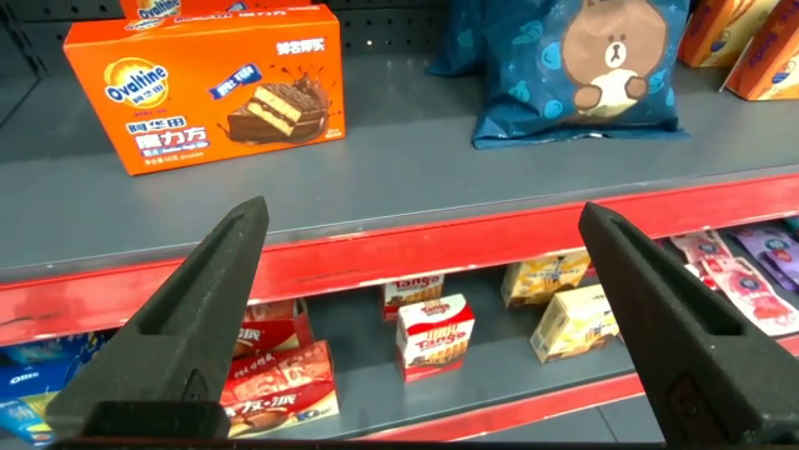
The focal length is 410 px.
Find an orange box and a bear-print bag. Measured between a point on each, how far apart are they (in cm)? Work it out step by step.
Orange box: pixel (215, 88), depth ≈ 30.7 cm
Bear-print bag: pixel (581, 54), depth ≈ 32.9 cm
Difference across the image ≈ 28.7 cm
Depth difference = 32.9 − 30.7 = 2.2 cm
Total distance = √(difference across the image² + depth difference²) = √(28.7² + 2.2²) = 28.8 cm
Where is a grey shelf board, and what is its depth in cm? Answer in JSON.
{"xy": [401, 175], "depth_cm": 34.3}
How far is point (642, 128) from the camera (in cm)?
38.8
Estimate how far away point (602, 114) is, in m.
0.35
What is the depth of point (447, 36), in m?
0.47
